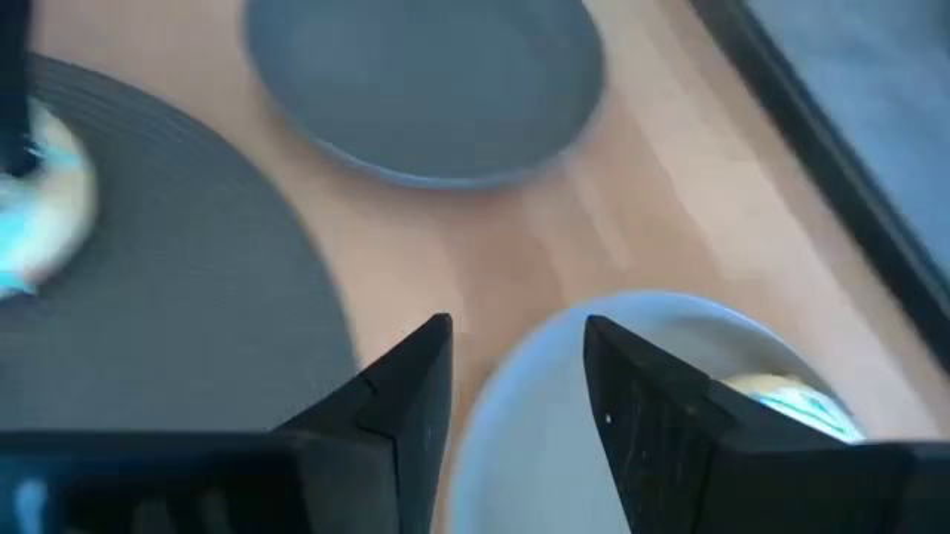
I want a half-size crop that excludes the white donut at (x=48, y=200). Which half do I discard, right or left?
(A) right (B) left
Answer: (B)
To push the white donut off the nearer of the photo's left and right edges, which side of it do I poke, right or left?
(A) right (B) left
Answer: (A)
